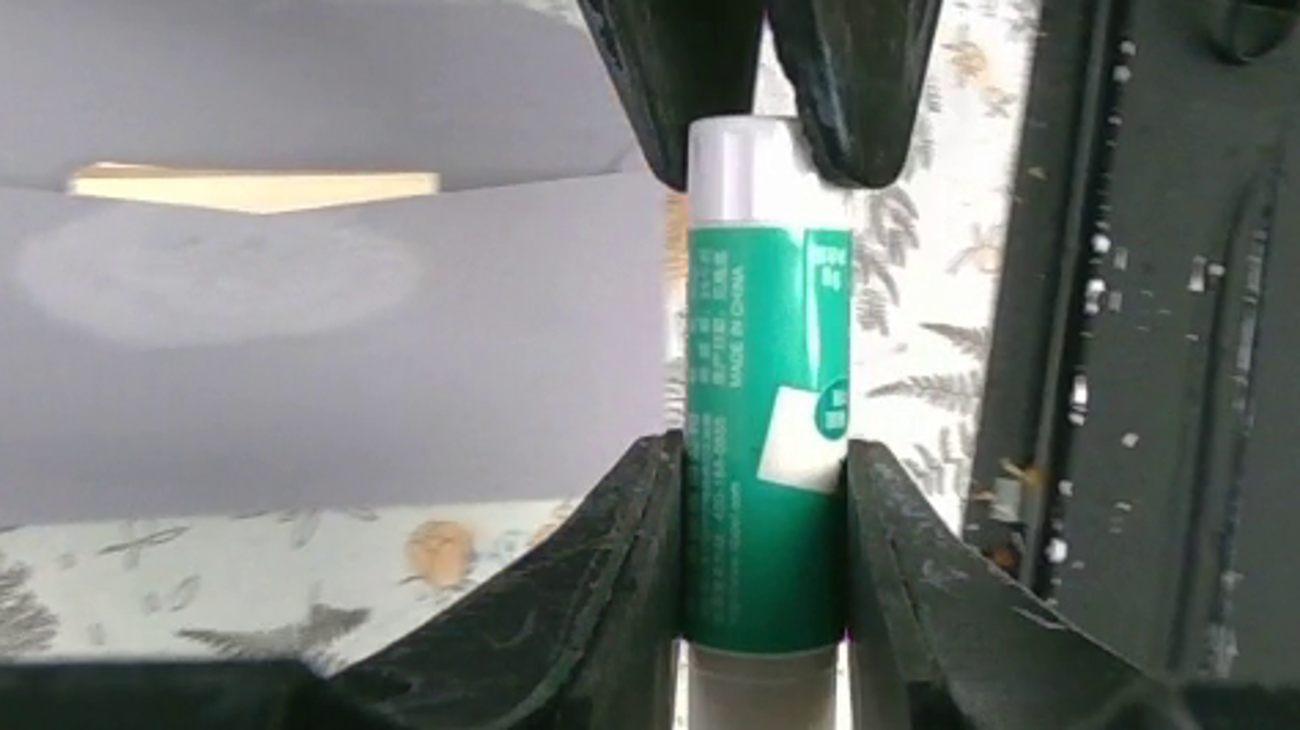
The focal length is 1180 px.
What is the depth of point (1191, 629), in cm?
38.6
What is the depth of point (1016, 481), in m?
0.381
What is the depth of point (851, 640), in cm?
13.7
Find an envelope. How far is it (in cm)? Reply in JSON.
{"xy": [245, 336], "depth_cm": 32.4}
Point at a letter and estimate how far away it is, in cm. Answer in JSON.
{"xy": [259, 187], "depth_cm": 32.6}
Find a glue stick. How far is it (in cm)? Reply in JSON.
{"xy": [761, 366], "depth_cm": 13.1}
